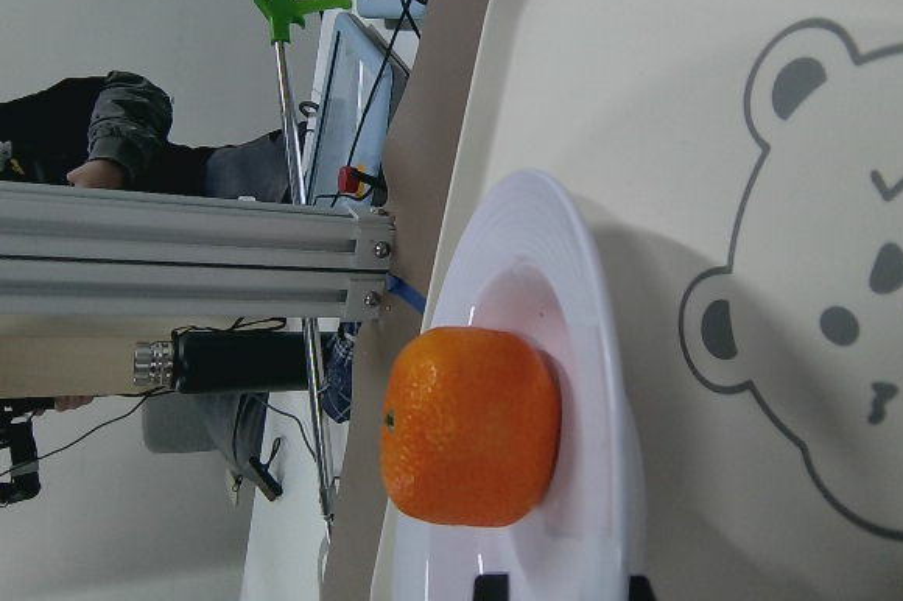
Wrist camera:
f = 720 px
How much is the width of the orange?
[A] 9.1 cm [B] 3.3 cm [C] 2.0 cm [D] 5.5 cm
[D] 5.5 cm
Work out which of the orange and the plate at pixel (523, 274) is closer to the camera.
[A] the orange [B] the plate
[A] the orange
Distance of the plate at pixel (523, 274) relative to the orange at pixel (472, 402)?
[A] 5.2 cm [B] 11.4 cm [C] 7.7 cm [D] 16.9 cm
[A] 5.2 cm
